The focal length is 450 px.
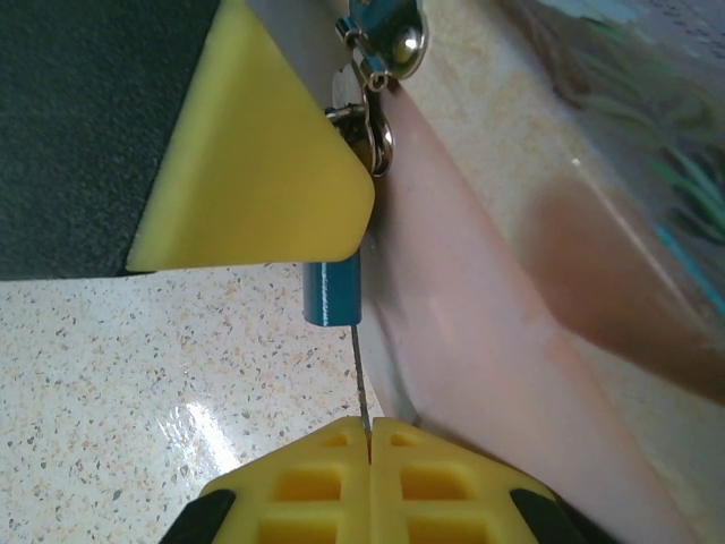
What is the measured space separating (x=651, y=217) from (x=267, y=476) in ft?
0.20

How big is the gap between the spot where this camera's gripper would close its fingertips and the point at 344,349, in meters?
0.12

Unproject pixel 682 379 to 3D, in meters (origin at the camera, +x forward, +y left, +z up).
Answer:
(0.039, -0.028, -0.009)

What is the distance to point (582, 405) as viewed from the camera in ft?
0.17

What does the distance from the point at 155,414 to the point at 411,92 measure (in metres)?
0.21

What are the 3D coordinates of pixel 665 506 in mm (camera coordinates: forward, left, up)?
(45, -31, -23)

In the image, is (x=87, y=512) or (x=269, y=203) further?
(x=87, y=512)

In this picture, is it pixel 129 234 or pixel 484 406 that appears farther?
pixel 484 406

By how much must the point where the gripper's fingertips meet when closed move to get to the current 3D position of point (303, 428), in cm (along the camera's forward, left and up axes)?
(10.8, 2.9, -3.5)

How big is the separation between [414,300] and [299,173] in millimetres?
34

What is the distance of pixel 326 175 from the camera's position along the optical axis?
6.6 centimetres

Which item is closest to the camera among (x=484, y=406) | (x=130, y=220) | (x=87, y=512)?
(x=130, y=220)

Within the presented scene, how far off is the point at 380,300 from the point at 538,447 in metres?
0.05

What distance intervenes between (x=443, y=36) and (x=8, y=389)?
11.56 inches

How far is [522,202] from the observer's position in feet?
0.17

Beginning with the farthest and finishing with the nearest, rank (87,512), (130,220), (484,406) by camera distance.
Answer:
(87,512) → (484,406) → (130,220)

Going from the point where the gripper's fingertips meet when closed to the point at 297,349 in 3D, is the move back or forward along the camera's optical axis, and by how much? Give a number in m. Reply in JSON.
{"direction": "forward", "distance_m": 0.123}

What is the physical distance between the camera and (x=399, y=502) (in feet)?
0.20

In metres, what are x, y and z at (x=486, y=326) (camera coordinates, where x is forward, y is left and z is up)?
(0.065, -0.018, -0.007)

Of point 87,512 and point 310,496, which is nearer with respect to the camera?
point 310,496

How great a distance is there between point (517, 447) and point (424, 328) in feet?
0.09

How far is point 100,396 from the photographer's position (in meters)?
0.23

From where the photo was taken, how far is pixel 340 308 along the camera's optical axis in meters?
0.08

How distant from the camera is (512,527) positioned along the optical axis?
0.06 metres

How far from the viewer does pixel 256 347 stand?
22.1 centimetres

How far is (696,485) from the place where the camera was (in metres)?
0.04

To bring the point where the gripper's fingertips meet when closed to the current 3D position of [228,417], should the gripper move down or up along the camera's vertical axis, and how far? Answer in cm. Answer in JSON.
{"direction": "down", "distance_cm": 3.3}
